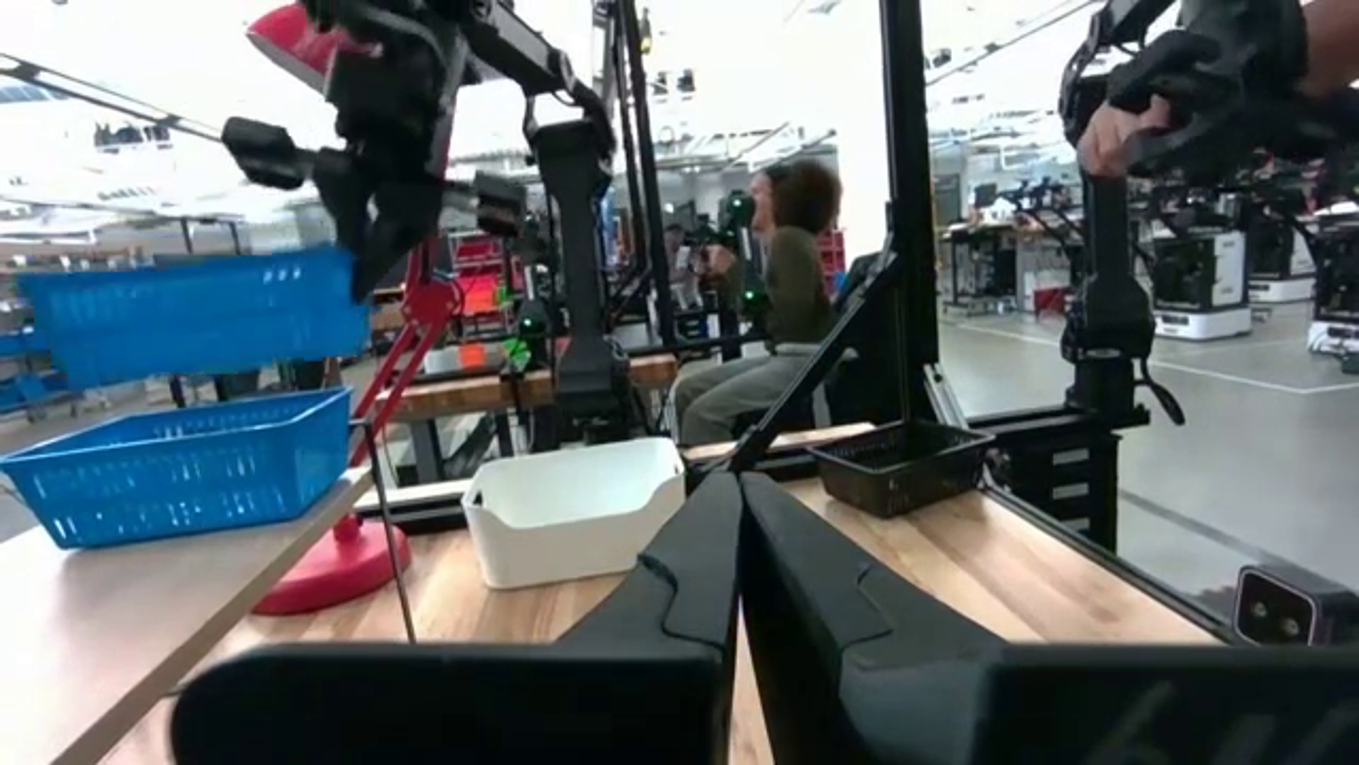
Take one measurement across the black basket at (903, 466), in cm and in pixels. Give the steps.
Actual span ≈ 16.9 cm
Edge pixels: (828, 490), (993, 438)
Span in pixels = √((993 − 828)² + (490 − 438)²) = 173 px
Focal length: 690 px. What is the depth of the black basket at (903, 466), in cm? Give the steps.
Distance from the camera = focal length × actual span / span in pixels = 690 × 16.9 / 173 = 67.4 cm
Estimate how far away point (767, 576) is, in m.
0.081
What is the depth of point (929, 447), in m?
0.742
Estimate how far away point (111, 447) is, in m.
0.370
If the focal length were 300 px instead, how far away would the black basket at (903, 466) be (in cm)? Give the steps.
Distance from the camera = focal length × actual span / span in pixels = 300 × 16.9 / 173 = 29.3 cm
